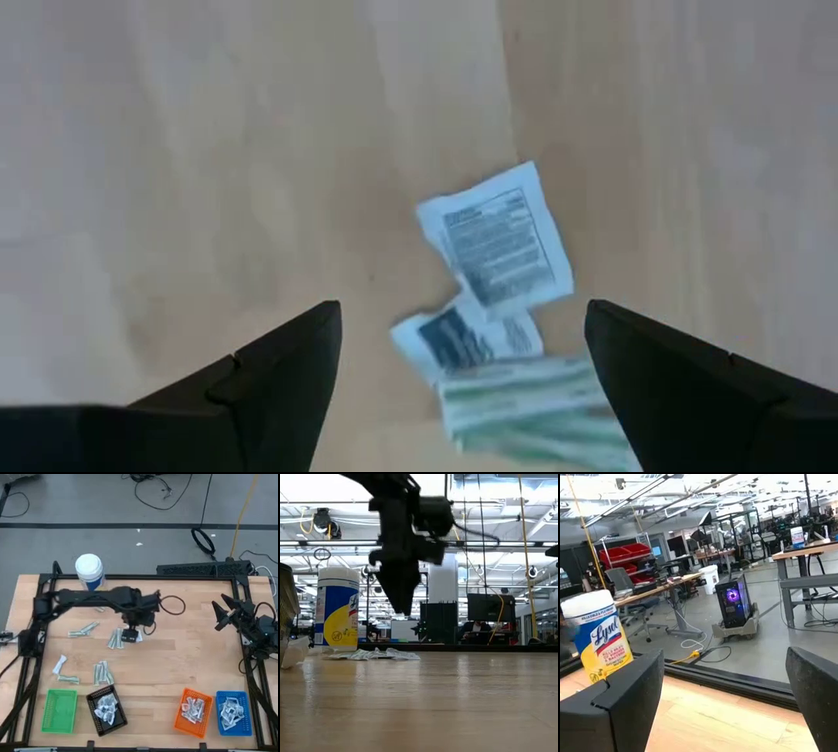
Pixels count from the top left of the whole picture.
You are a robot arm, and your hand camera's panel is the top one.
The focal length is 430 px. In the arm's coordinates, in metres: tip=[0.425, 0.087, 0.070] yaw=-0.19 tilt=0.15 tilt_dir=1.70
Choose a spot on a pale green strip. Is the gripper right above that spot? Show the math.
Pale green strip: pixel (525, 401)
Where the gripper would land: (455, 255)
Error right in the image ≈ 0.031 m
Error up in the image ≈ -0.065 m
Image right, in the arm's axes = (cos(yaw), sin(yaw)) = (cos(-0.19), sin(-0.19)) = (0.982, -0.189)
Image up, in the arm's axes = (-sin(yaw), cos(yaw)) = (0.189, 0.982)
Move = error right × image right + error up × image up = 0.031 × (0.982, -0.189) + (-0.065) × (0.189, 0.982) = (0.018, -0.070) m
New position = tip + move = (0.425, 0.087) + (0.018, -0.070) = (0.443, 0.017) m
Distance to move = √(0.018² + (-0.070)²) = 0.072 m
Lined up (within 0.02 m)? 0.072 ≥ 0.02, so no
